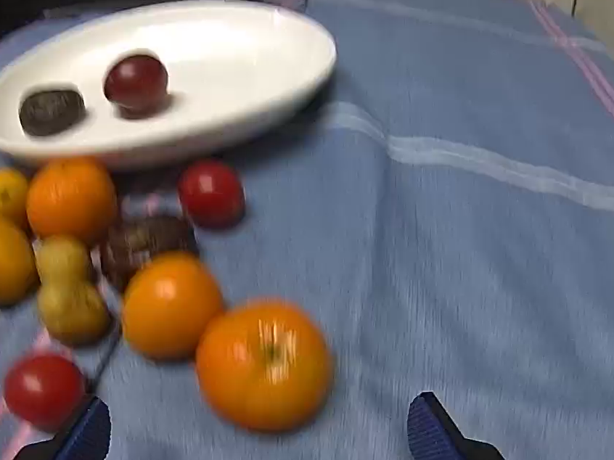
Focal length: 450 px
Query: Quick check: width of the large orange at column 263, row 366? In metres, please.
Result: 0.042 metres.
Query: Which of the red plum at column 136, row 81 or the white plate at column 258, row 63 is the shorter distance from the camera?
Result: The red plum.
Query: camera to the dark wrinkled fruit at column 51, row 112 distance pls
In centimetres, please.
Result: 25.0 centimetres.
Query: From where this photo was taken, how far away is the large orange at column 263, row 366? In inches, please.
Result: 5.2 inches.
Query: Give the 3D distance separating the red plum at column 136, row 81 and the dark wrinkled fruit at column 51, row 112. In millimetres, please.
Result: 59 millimetres.
